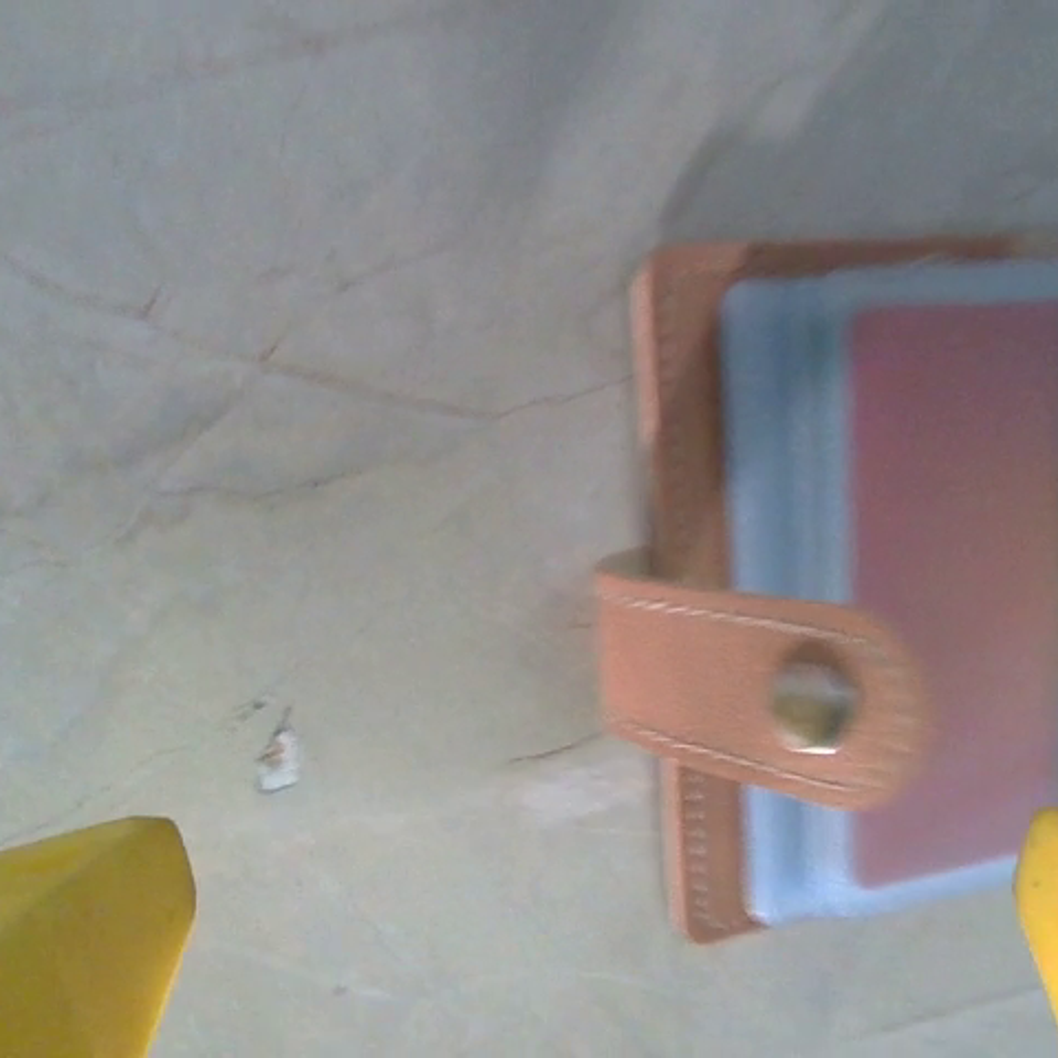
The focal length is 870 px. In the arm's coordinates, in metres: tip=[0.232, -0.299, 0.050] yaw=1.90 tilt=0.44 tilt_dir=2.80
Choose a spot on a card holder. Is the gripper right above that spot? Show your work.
Card holder: at (697, 649)
Where the gripper would land: (531, 747)
Offset right in the image ≈ 0.013 m
Offset up in the image ≈ 0.021 m
Image right, in the arm's axes = (cos(yaw), sin(yaw)) = (cos(1.90), sin(1.90)) = (-0.323, 0.946)
Image up, in the arm's axes = (-sin(yaw), cos(yaw)) = (-0.946, -0.323)
Move = offset right × image right + offset up × image up = 0.013 × (-0.323, 0.946) + 0.021 × (-0.946, -0.323) = (-0.024, 0.006) m
Target = tip + move = (0.232, -0.299) + (-0.024, 0.006) = (0.208, -0.293) m
Distance to move = √((-0.024)² + 0.006²) = 0.025 m
Lined up (within 0.02 m)? 0.025 ≥ 0.02, so no
